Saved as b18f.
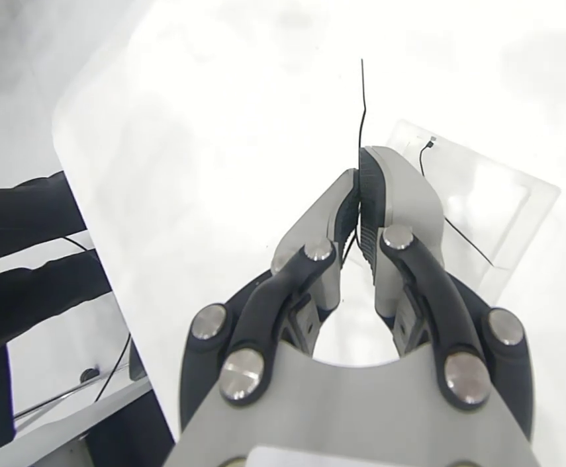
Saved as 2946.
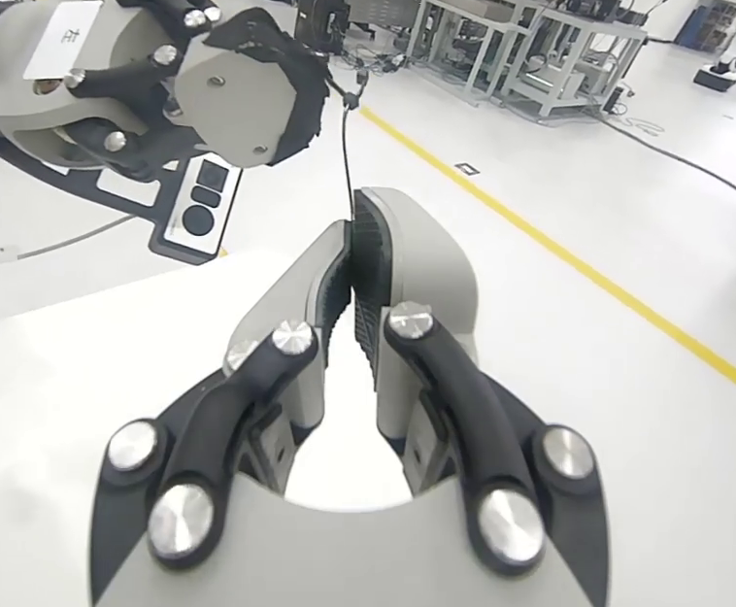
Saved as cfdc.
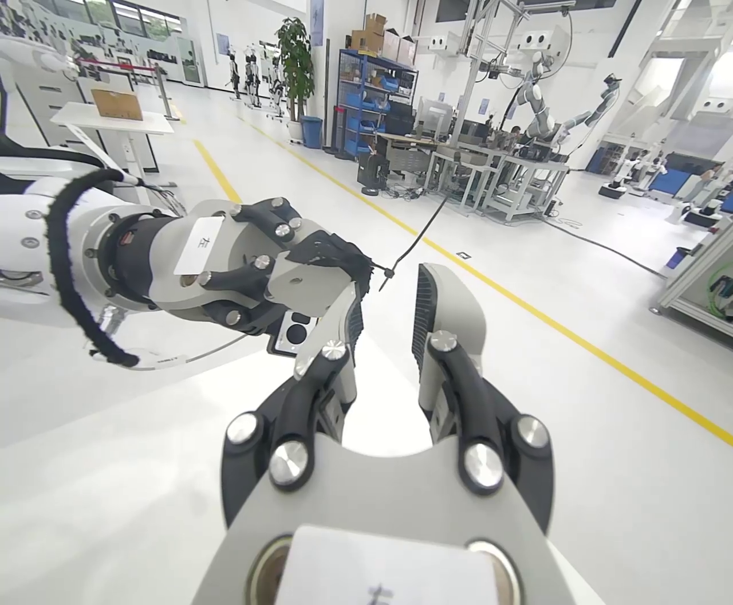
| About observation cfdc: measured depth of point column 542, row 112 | 2847 mm |
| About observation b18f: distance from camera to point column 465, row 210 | 176 mm |
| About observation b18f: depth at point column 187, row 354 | 82 mm |
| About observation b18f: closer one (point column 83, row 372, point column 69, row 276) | Point column 69, row 276 |
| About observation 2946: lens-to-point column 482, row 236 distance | 2064 mm |
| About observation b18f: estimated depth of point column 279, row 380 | 69 mm |
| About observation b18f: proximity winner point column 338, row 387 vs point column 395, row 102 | Point column 338, row 387 |
